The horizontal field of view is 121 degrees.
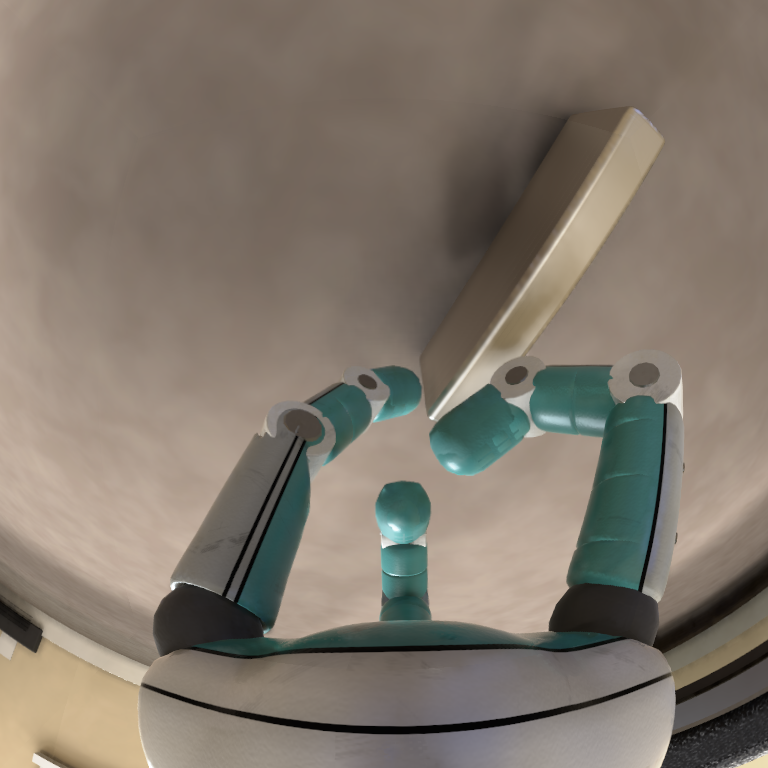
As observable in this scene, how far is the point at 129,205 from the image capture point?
0.12 meters

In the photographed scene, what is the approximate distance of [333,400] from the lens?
97 millimetres

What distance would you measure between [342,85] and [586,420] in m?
0.14

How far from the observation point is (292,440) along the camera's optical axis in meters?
0.08

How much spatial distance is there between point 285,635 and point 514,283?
535mm

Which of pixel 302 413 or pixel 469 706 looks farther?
pixel 302 413

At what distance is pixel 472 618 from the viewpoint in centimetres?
36.5

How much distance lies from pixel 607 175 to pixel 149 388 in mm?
232

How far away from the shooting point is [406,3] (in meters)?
0.08

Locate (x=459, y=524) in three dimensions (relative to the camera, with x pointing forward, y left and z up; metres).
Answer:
(0.243, -0.054, -0.100)

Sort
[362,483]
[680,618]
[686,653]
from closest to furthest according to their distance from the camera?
[362,483], [680,618], [686,653]

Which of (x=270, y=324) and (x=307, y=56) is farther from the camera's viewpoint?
(x=270, y=324)

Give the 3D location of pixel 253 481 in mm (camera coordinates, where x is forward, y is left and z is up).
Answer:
(66, 25, -19)

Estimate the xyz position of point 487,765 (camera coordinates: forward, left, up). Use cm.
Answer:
(1.6, -0.8, -2.9)

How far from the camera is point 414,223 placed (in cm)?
13.3

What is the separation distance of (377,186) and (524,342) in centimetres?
8.0

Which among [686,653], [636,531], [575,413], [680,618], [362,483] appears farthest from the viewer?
[686,653]

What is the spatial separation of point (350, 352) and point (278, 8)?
15.6 cm

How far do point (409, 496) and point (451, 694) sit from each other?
3.43 inches

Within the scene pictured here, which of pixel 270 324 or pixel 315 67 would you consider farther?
pixel 270 324

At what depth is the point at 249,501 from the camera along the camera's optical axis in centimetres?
6.1

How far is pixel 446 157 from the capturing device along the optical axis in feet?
0.39

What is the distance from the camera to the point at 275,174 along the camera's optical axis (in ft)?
0.40
